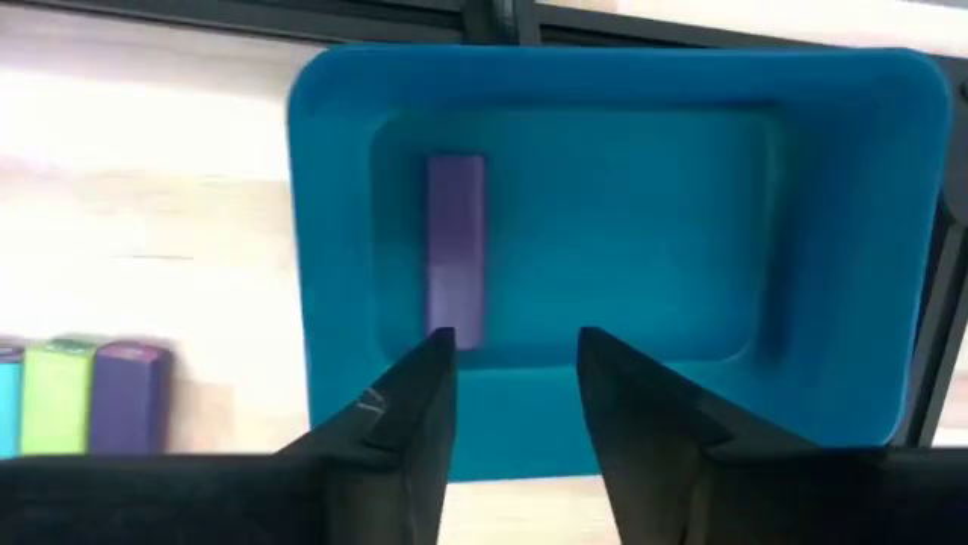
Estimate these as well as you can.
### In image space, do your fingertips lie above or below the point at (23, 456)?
Above.

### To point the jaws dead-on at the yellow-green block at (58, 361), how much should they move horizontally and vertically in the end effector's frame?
17.6 cm to the left, 4.5 cm down.

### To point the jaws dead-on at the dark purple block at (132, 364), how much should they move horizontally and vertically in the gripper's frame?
14.8 cm to the left, 4.7 cm down.

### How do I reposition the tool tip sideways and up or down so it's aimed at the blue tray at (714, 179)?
8.7 cm to the right, 1.8 cm up.

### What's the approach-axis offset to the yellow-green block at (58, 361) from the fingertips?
About 6.9 cm.

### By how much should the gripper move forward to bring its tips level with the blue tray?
About 11.0 cm.

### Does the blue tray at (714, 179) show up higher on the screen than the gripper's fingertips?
Yes.

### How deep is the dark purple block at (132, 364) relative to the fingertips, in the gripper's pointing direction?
About 7.1 cm.

